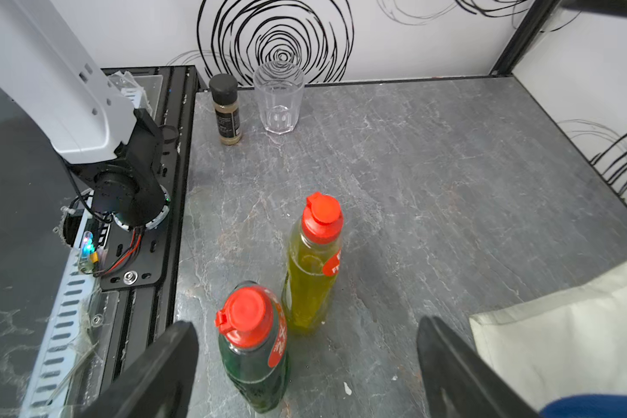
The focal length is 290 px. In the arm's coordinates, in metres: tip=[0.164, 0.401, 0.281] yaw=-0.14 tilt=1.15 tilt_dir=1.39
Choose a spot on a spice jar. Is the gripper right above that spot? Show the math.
Spice jar: at (226, 110)
Going straight down, the gripper lands at: (286, 392)
Gap right in the image ≈ -0.109 m
Gap up in the image ≈ 0.316 m
Image right, in the arm's axes = (cos(yaw), sin(yaw)) = (cos(-0.14), sin(-0.14)) = (0.990, -0.140)
Image up, in the arm's axes = (-sin(yaw), cos(yaw)) = (0.140, 0.990)
Move = gap right × image right + gap up × image up = -0.109 × (0.990, -0.140) + 0.316 × (0.140, 0.990) = (-0.064, 0.328) m
Target = tip + move = (0.164, 0.401) + (-0.064, 0.328) = (0.100, 0.729) m
Length of the move = √((-0.064)² + 0.328²) = 0.334 m
Lined up (within 0.02 m)? 0.334 ≥ 0.02, so no
